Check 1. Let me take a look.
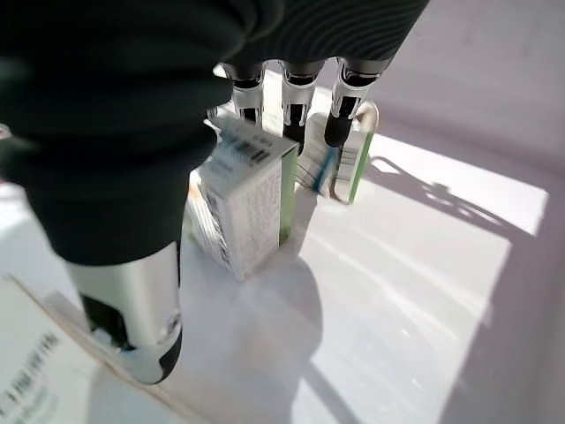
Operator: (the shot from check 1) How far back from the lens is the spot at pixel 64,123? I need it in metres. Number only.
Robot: 0.044
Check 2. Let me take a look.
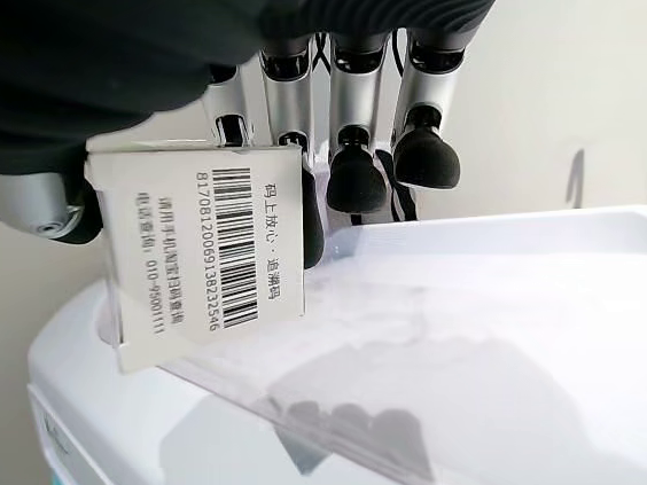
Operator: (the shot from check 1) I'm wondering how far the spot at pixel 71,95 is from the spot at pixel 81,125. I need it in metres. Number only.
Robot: 0.005
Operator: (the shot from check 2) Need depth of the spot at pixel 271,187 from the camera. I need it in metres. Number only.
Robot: 0.088
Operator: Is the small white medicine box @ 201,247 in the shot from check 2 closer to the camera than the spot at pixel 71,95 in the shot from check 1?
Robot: No.
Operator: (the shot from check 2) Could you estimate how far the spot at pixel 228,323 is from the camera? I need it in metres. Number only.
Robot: 0.088
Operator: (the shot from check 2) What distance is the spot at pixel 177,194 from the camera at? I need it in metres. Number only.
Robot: 0.075
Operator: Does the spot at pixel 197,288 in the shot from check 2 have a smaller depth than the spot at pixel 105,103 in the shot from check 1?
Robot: No.
